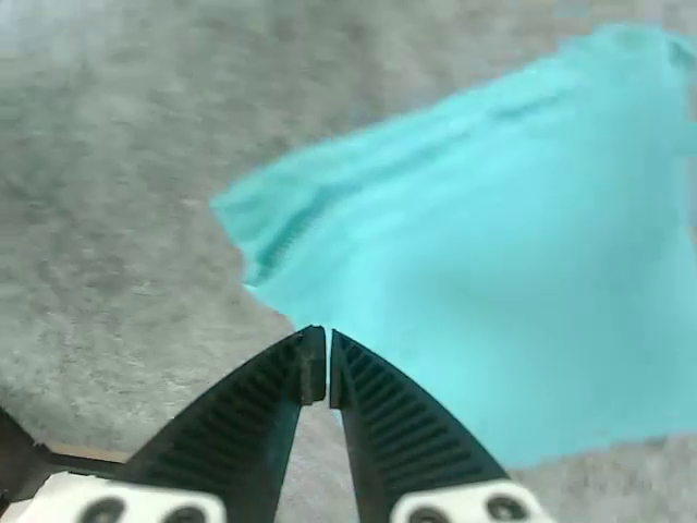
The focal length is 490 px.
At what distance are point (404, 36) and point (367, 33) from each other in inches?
0.47

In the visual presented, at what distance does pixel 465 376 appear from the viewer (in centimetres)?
21.0

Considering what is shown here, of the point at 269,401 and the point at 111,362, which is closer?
the point at 269,401

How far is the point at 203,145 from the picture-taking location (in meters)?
0.18

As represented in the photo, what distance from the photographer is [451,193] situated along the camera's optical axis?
176 mm

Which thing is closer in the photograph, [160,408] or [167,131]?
[167,131]

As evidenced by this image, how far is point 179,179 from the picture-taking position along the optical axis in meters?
0.18

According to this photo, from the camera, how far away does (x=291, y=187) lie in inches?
7.10

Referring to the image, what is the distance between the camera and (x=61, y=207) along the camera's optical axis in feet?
0.62

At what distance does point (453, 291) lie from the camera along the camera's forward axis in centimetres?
19.2

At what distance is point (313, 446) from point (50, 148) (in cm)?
17.3

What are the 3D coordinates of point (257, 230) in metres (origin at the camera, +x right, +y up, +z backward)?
(-0.039, 0.012, -0.188)

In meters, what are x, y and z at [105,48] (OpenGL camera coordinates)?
(-0.084, 0.070, -0.162)

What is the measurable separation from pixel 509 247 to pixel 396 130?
0.201 feet

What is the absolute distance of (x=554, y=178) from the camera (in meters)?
0.18

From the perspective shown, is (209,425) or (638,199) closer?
(209,425)

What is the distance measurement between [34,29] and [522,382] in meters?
0.22
